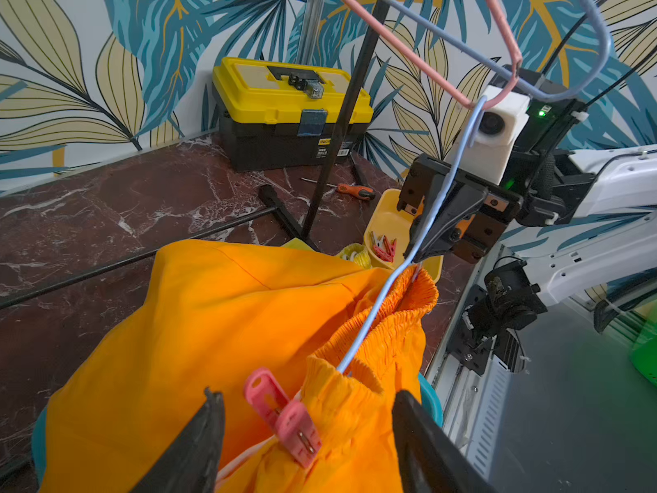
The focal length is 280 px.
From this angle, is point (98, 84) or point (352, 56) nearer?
point (98, 84)

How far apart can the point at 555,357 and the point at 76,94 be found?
1041 mm

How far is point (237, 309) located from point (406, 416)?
0.196 meters

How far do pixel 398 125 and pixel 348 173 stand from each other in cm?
19.7

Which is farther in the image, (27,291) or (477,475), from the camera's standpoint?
(27,291)

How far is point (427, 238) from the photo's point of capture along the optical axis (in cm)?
23.5

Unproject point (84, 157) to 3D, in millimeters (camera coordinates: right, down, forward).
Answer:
(-495, -170, 522)

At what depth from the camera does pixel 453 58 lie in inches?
26.10

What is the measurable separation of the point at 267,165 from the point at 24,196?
451 millimetres

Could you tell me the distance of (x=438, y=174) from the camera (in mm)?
262

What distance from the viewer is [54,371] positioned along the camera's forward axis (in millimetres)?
319

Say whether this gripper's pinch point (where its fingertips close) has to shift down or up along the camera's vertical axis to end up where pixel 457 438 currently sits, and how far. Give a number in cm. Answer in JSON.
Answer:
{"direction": "down", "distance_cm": 22.6}

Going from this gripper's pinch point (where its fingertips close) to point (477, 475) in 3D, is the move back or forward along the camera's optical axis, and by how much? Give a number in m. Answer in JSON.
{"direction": "back", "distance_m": 0.032}

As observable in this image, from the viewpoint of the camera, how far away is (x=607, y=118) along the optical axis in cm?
57.6

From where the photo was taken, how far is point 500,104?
199 mm

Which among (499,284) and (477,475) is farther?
(499,284)

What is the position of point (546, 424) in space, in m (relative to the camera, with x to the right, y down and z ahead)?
(0.373, 0.287, 0.505)

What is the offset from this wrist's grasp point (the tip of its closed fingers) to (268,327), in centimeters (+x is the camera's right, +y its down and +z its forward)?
(-4.8, 1.8, 15.1)

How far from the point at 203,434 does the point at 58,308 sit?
1.477 ft

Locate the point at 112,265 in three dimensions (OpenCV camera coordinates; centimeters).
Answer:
(-34.5, 2.8, 41.3)

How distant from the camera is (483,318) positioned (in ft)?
1.790

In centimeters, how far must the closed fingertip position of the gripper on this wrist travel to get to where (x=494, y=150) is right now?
23.2

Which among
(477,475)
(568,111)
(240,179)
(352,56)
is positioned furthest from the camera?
(352,56)

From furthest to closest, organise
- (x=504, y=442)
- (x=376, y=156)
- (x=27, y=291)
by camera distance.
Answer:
(x=376, y=156) → (x=504, y=442) → (x=27, y=291)

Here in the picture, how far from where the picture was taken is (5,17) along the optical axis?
34.6cm

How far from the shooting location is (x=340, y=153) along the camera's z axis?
2.512 feet

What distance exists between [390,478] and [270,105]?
57.1cm
